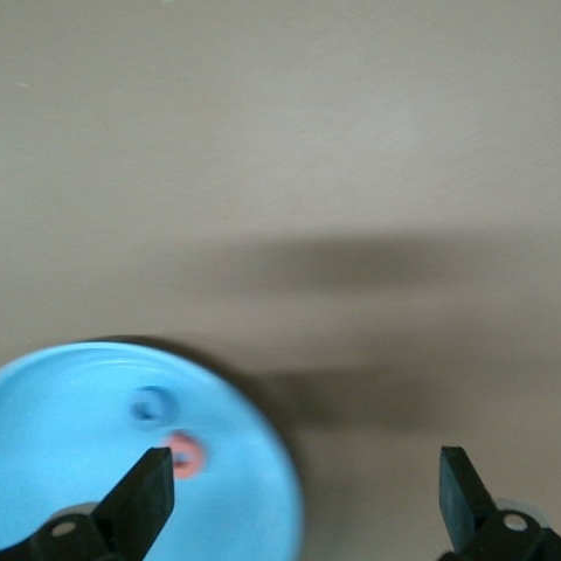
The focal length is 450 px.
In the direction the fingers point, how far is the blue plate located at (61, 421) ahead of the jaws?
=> That'd be 9.3 cm.
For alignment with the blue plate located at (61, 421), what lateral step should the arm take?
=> Should be 14.9 cm to the left.
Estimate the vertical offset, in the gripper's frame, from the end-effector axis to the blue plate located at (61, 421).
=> It's 2.4 cm down.
